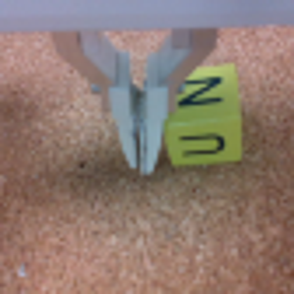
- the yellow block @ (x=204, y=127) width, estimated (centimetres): 2.9
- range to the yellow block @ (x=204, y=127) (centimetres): 16.3
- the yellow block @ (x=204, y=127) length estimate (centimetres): 4.5
